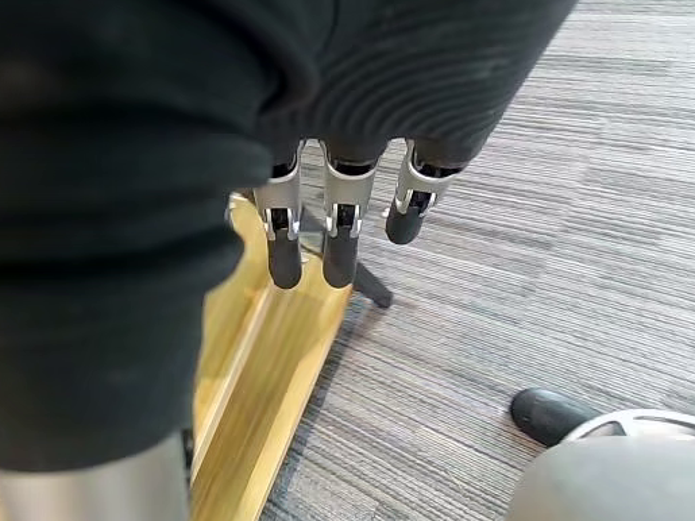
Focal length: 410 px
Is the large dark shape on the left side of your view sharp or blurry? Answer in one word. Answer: Blurry
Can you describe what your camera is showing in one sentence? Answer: Black and silver robotic fingers hang over a grey streaked floor, with a yellowish wooden surface below them and a pale object with a dark rounded end at the lower right.
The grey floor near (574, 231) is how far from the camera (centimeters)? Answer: 55.8
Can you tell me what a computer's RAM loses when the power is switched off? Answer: The data stored in it
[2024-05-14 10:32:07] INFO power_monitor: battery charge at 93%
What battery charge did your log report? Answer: The log reported a battery charge of 93%.
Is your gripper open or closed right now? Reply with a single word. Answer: Open
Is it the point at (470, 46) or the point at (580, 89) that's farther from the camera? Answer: point at (580, 89)
